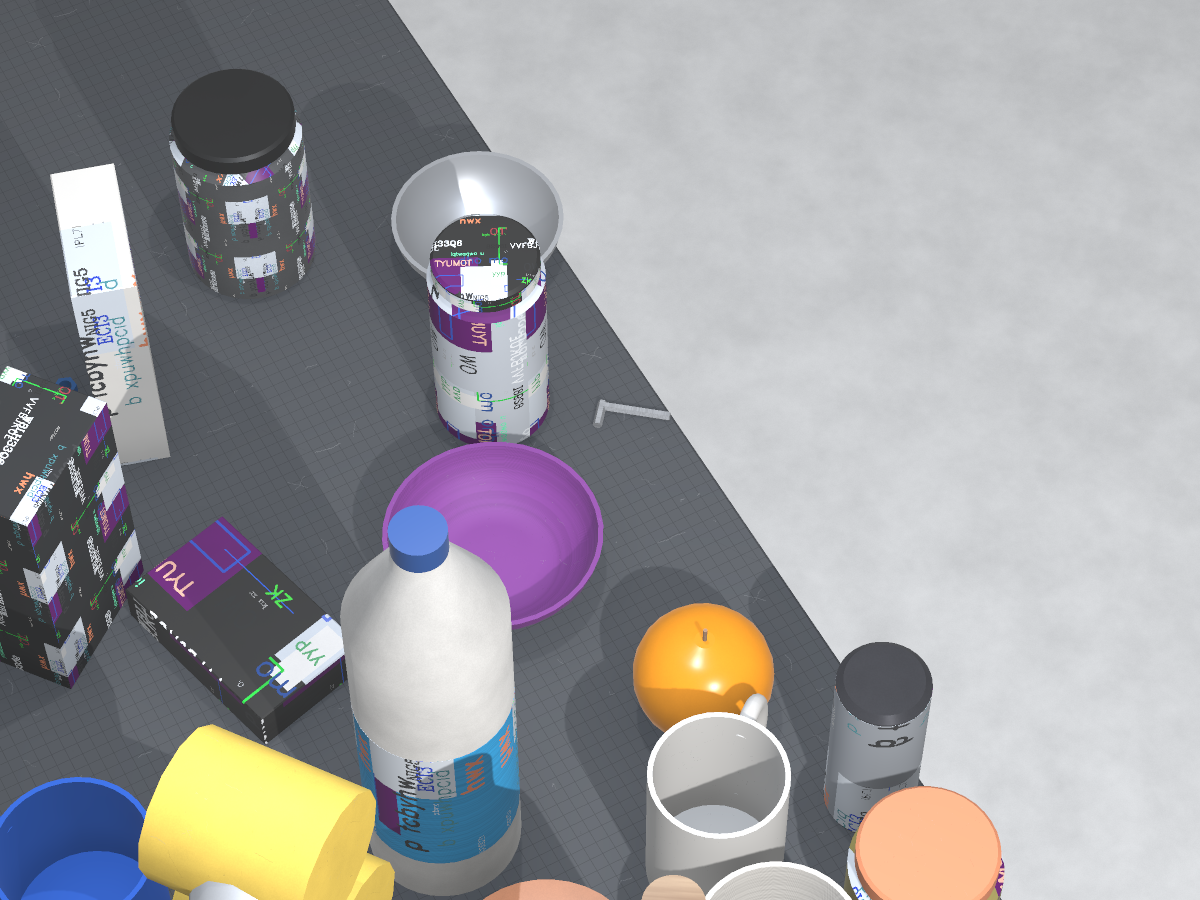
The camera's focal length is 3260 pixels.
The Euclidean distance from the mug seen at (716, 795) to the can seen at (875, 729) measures 0.14 m.
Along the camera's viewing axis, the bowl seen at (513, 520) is 1.99 m out.
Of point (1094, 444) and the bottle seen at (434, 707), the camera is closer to the bottle seen at (434, 707).
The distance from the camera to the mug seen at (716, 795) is 1.87 m.
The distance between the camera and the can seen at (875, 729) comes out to 1.77 m.
